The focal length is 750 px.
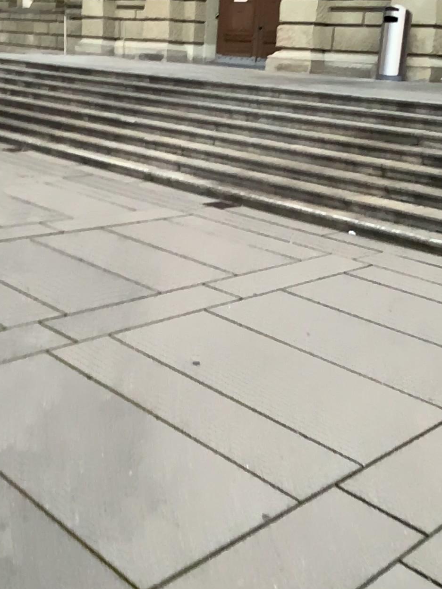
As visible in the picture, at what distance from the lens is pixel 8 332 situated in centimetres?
414

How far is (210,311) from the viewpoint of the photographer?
188 inches

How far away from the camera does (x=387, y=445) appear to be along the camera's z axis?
3.28m

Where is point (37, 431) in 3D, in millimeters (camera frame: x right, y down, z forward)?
(-759, 564, 3136)

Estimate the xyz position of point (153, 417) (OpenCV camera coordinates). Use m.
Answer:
(-0.30, 0.54, 3.35)

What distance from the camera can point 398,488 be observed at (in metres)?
2.97

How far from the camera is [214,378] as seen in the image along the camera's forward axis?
3.80 meters

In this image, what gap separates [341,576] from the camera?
246 centimetres

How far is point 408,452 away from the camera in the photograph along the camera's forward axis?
3234 mm

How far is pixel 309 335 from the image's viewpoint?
14.7 ft

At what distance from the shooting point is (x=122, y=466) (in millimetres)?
2942

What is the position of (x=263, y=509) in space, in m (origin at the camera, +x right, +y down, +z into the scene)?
(0.15, 0.77, 2.77)
